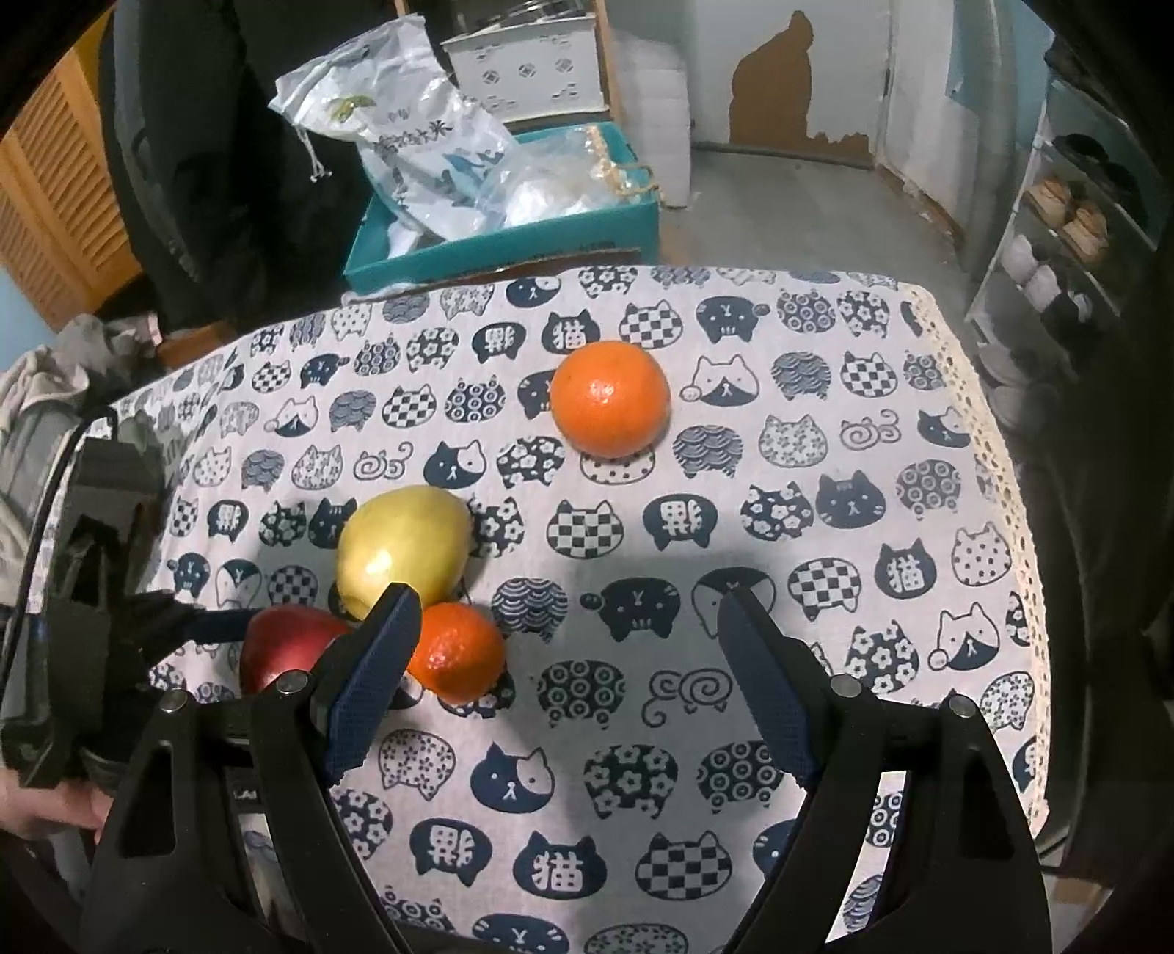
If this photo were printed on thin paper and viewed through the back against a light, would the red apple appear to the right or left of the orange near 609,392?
right

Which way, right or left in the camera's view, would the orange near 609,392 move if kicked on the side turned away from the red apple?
left

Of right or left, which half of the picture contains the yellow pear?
left

